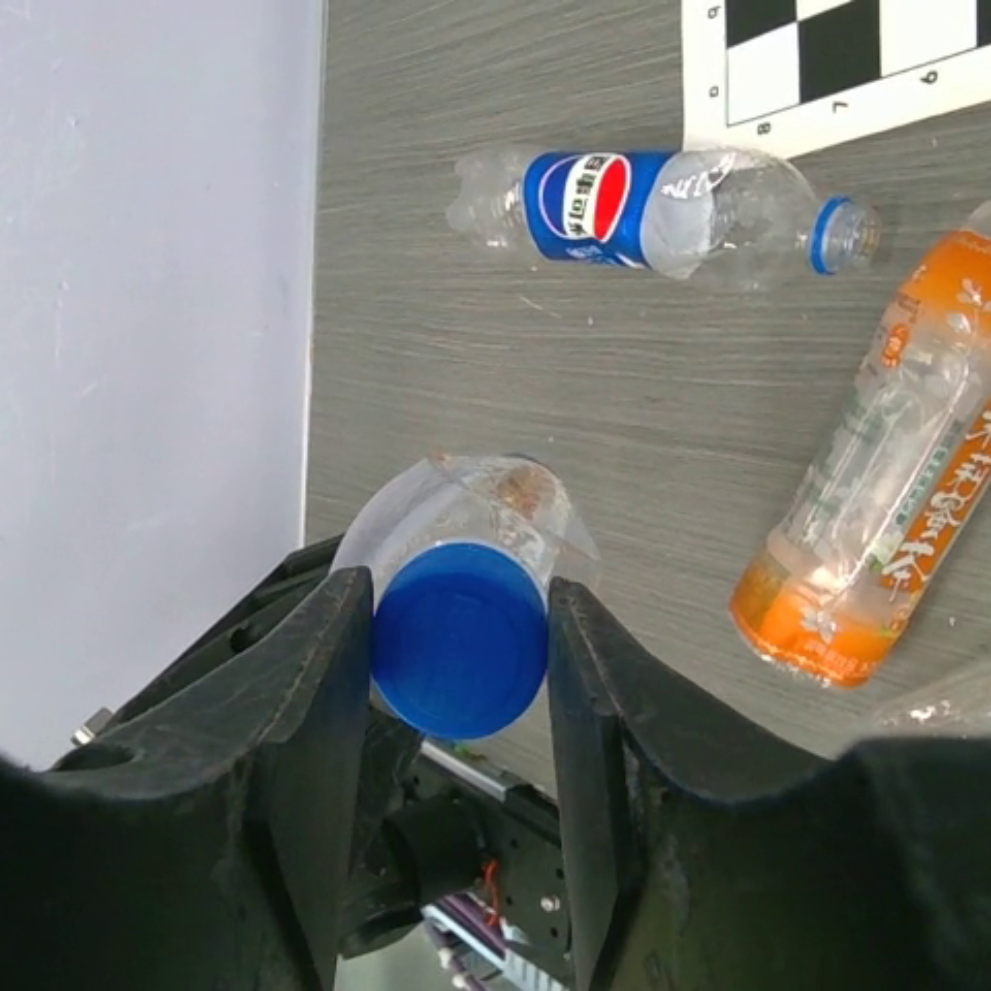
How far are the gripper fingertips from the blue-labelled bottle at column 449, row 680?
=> 0.013 meters
